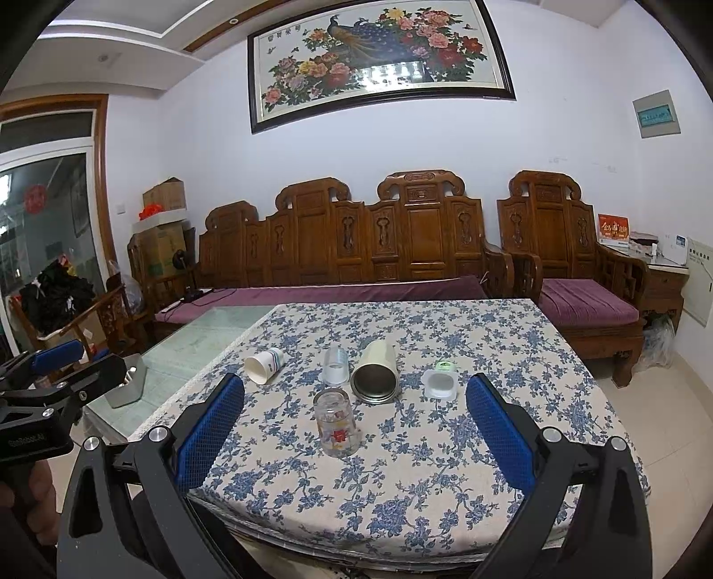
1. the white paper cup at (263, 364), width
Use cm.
About 7.0 centimeters.
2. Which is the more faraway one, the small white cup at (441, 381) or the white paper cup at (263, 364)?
The white paper cup.
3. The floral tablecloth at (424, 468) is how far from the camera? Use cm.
About 34.6 centimeters.
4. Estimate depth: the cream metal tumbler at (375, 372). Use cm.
About 51.8 centimeters.
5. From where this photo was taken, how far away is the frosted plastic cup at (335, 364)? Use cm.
About 56.6 centimeters.
